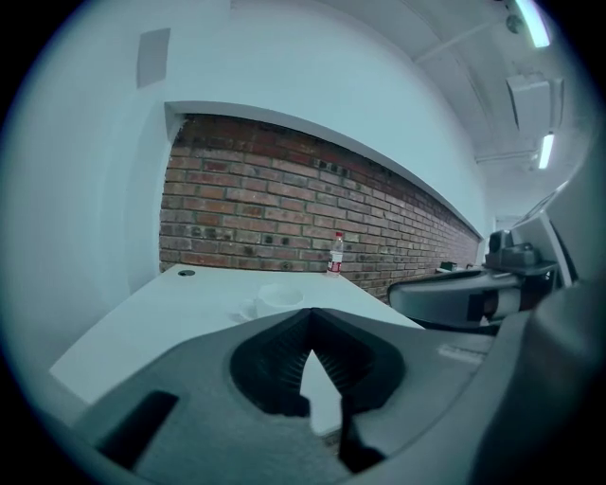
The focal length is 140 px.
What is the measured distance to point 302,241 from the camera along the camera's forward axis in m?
0.699

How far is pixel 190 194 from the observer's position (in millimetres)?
497

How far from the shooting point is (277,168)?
0.612 m

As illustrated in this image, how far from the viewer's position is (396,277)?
1.003 meters

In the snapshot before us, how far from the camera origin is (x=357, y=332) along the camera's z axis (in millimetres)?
64

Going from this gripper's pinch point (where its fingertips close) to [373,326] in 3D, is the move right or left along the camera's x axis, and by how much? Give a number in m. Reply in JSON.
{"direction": "right", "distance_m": 0.029}

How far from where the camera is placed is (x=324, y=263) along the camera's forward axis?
75.7 cm

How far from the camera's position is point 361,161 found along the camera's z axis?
2.483 ft

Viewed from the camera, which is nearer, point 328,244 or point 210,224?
point 210,224

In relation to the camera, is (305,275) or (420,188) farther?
(420,188)

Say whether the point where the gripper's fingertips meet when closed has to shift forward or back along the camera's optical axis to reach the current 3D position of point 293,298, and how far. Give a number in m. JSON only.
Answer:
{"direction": "forward", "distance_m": 0.203}

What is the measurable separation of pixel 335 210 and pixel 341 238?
0.161 metres

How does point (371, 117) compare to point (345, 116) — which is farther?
point (371, 117)

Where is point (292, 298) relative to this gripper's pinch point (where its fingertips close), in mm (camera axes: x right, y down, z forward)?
(-39, 78, 205)

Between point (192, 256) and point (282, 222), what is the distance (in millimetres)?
436

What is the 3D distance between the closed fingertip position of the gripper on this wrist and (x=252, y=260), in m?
0.576

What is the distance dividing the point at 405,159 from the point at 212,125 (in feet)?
3.438

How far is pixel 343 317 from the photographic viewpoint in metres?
0.085

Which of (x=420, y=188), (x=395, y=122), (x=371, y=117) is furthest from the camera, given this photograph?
(x=420, y=188)

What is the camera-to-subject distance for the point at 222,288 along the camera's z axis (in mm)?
426

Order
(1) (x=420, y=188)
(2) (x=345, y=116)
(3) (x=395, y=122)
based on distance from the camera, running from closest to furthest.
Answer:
(2) (x=345, y=116) < (3) (x=395, y=122) < (1) (x=420, y=188)

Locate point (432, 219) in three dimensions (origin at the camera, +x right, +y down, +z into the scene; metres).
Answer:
(1.242, -0.224, 1.128)

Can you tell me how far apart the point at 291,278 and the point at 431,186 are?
45.93 inches

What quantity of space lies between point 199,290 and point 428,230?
169.7 centimetres

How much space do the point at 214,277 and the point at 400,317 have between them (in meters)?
0.670

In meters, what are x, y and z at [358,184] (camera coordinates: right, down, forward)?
(0.305, -0.337, 0.771)

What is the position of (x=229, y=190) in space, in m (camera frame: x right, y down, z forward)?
(-0.328, -0.221, 0.555)
